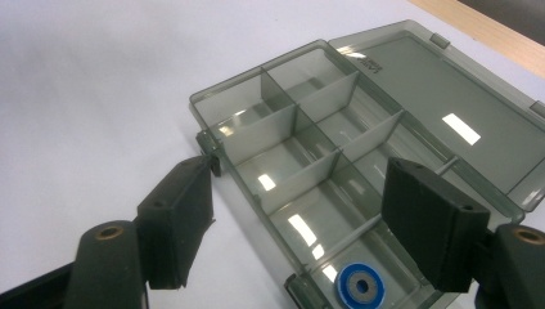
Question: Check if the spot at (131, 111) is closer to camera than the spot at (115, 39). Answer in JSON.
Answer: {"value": true}

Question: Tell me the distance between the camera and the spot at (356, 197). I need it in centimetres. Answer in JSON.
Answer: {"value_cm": 19.8}

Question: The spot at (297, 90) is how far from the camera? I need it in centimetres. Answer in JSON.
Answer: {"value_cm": 26.9}

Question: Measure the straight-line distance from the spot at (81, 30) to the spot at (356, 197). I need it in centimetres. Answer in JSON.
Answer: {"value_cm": 34.5}

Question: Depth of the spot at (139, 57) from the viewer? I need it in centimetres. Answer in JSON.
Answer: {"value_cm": 29.3}

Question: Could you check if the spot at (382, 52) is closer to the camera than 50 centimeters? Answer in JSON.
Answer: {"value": true}

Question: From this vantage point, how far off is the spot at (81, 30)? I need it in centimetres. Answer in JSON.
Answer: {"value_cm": 31.4}

